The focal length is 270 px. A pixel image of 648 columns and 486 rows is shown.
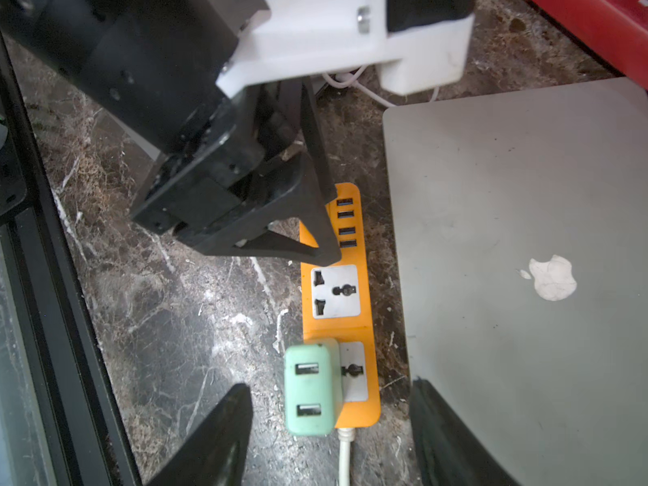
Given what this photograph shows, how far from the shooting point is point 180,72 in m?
0.095

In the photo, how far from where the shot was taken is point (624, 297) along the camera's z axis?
183 millimetres

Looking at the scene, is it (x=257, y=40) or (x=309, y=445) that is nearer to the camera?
(x=257, y=40)

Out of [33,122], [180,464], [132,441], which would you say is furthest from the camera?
[33,122]

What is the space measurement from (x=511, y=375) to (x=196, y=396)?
0.234m

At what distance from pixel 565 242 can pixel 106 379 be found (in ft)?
1.243

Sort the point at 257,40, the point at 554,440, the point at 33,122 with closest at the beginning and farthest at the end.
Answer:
the point at 257,40, the point at 554,440, the point at 33,122

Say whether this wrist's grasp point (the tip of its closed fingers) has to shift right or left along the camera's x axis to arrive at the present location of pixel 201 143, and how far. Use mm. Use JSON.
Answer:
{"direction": "left", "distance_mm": 47}

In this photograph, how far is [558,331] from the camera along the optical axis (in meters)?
0.183

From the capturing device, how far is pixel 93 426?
8.83 inches

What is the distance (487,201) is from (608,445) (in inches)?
6.40

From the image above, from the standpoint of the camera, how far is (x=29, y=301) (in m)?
0.258

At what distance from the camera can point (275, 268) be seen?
23.6 centimetres

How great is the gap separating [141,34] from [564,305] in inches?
10.54

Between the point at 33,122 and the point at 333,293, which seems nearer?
the point at 333,293

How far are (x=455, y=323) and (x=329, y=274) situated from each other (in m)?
0.096

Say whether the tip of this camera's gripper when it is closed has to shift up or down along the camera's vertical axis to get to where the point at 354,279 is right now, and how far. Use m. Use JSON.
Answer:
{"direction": "up", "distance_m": 0.026}

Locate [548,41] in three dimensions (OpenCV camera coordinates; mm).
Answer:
(214, -179, 252)

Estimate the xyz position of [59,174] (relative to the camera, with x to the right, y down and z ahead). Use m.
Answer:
(-0.279, -0.067, 0.293)

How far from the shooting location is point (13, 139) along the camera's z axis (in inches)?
11.88

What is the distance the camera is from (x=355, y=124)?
259 millimetres

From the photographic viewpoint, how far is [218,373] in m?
0.222

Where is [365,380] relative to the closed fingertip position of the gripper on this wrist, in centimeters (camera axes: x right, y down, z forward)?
(2.5, 3.4, 8.2)

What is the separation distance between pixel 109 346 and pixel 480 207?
1.082ft

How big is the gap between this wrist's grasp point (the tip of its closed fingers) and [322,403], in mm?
49

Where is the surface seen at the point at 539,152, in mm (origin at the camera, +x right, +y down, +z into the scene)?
(174, -68, 214)
